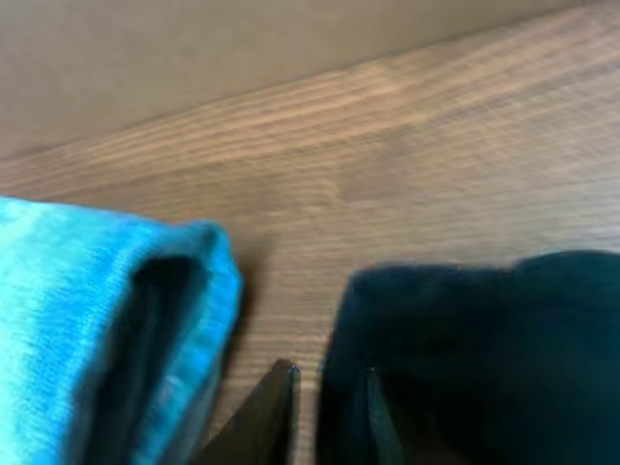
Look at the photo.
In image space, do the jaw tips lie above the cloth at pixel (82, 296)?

No.

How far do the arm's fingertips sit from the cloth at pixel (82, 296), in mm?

94 mm.

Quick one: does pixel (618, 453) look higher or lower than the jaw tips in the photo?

Lower.

